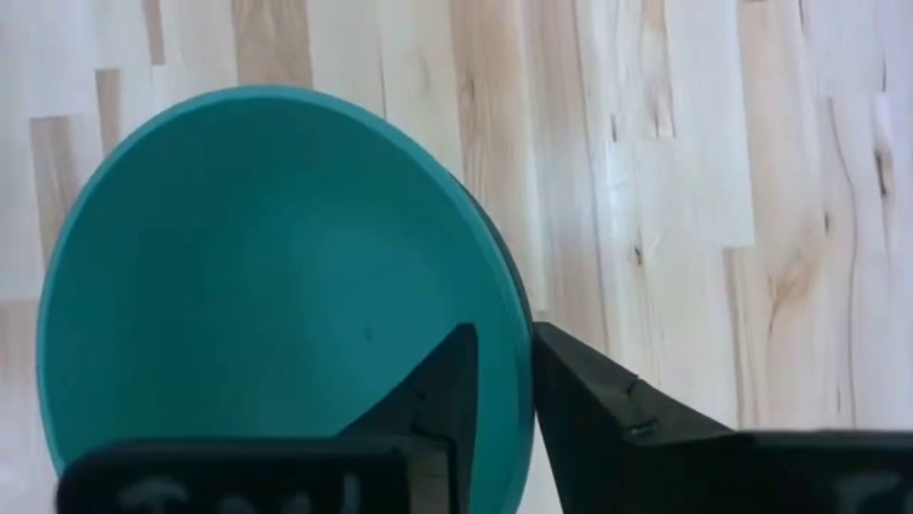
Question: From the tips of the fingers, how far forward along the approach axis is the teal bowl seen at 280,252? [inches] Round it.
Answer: Approximately 2 in.

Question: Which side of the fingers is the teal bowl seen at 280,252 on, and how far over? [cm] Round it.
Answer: Left: 7 cm.

